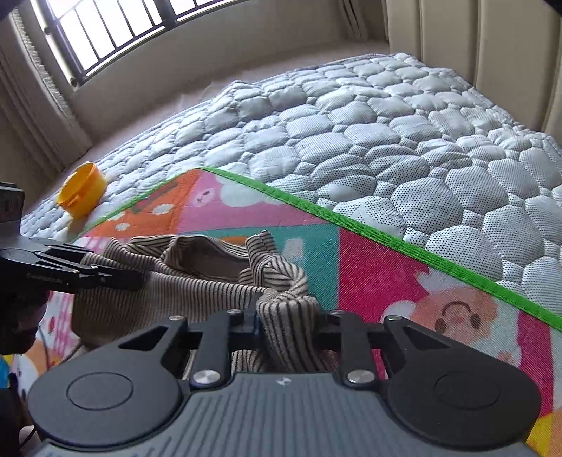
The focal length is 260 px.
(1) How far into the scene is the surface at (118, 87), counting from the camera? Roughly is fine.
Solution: 108 centimetres
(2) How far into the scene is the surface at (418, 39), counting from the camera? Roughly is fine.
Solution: 44 centimetres
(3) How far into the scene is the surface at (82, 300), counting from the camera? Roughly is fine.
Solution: 16 centimetres
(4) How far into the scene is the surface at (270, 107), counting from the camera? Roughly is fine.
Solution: 45 centimetres
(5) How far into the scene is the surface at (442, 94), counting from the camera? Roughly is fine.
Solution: 35 centimetres
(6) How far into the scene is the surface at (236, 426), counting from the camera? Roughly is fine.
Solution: 4 centimetres
